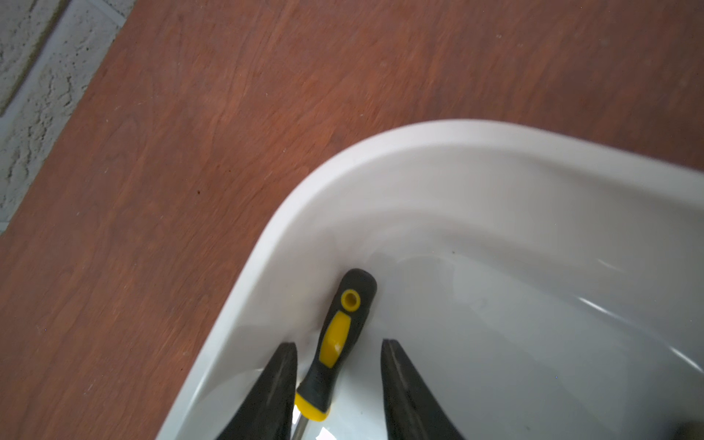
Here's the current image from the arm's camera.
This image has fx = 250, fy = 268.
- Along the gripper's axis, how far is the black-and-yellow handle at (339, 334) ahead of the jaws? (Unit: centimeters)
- 1 centimeter
